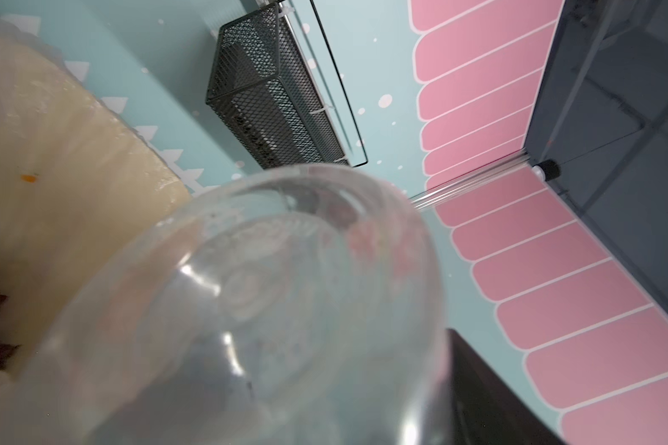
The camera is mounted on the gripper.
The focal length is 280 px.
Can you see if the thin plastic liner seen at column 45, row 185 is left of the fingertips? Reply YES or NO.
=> YES
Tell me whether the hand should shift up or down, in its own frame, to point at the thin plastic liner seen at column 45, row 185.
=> down
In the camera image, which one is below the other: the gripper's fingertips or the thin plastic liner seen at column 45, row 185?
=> the gripper's fingertips
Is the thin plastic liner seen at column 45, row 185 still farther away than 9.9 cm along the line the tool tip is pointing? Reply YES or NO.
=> YES
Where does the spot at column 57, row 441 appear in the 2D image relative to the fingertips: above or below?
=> below
